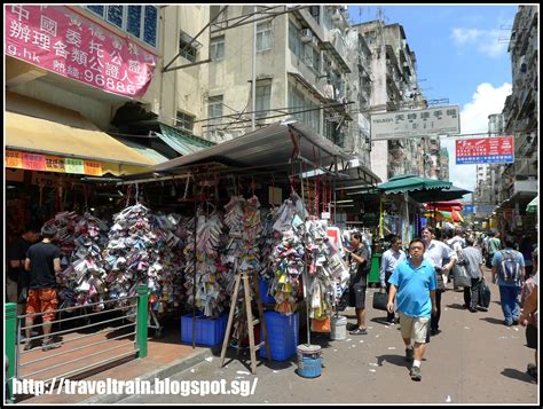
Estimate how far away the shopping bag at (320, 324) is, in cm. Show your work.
Endpoints: (311, 325), (330, 325)
Physical size: about 31.5 cm
Size in pixels = 330 - 311 = 19 px
Focal length: about 400 px
Distance = focal length * physical size / size in pixels = 400 * 31.5 / 19 = 663.2 cm
